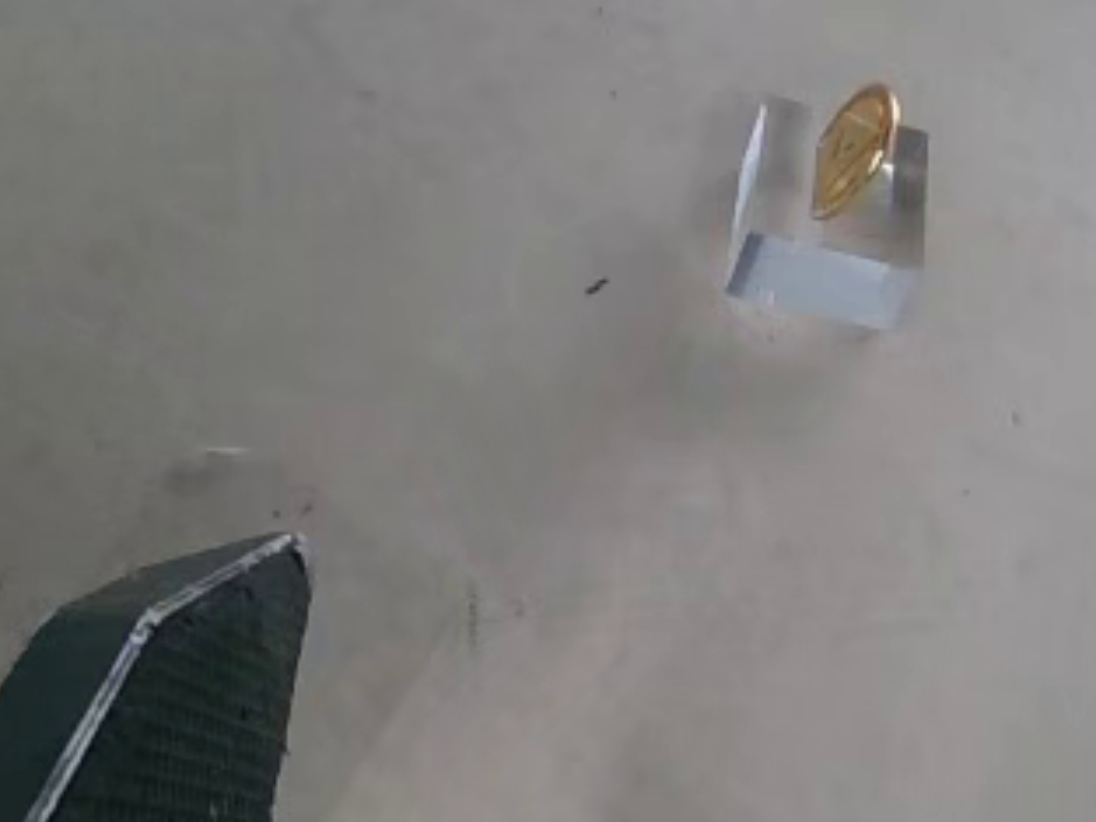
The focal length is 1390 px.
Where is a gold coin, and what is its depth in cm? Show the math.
Location: (859, 134)
Edge pixels: (813, 197), (894, 96)
Apparent size = √((894 − 813)² + (197 − 96)²) = 129 px
Physical size ≈ 1.9 cm
Distance = focal length × physical size ÷ apparent size = 1390 × 1.9 ÷ 129 = 20.5 cm
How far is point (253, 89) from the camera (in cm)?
20.6
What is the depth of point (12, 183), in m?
0.189
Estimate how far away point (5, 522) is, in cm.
16.5
